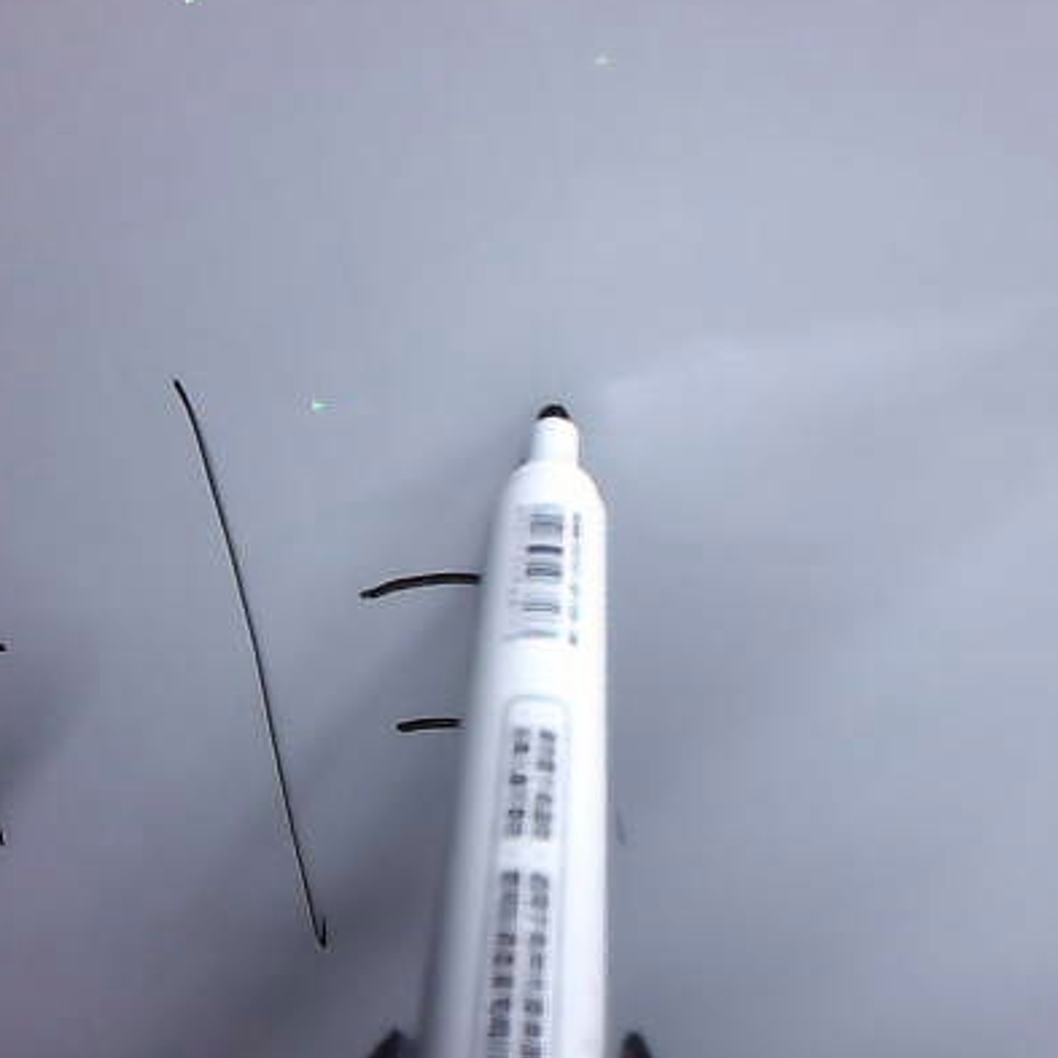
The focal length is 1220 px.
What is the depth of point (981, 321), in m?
0.149
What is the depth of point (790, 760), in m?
0.191
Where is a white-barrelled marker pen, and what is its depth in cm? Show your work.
Location: (529, 803)
Edge pixels: (457, 822), (607, 838)
Size in the image = sqrt((607 - 457)^2 + (838 - 822)^2) = 151 px
True size: about 1.3 cm
Depth = focal length * true size / size in the image = 1220 * 1.3 / 151 = 10.5 cm
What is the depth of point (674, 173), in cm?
15.6
